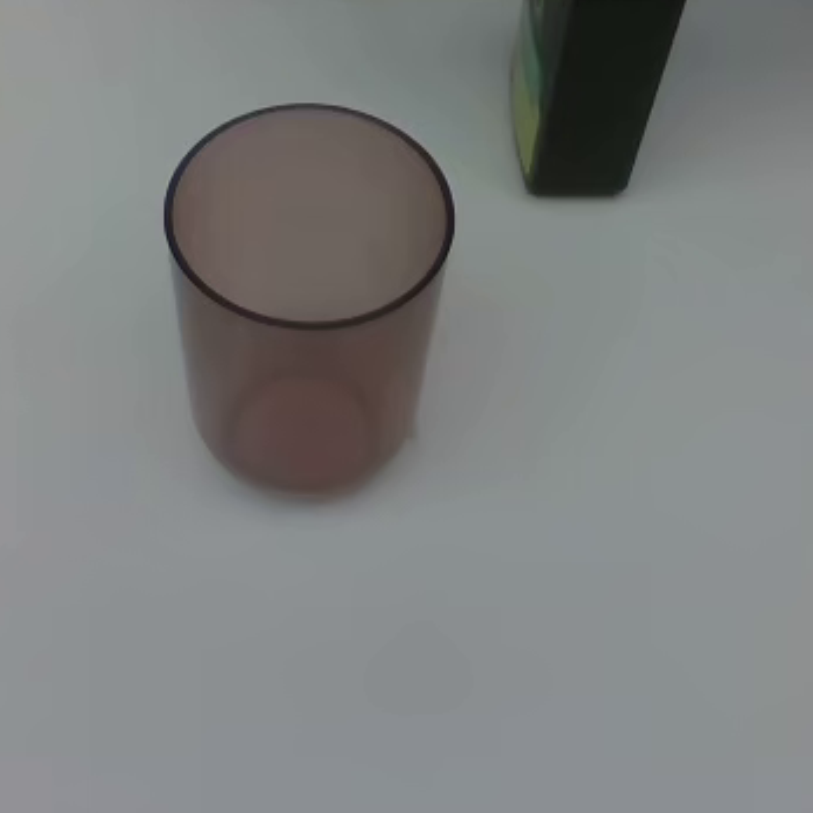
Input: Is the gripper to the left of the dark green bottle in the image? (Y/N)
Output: Y.
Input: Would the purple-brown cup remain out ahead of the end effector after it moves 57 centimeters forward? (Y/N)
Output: N.
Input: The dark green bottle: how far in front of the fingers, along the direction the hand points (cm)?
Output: 33.2 centimeters.
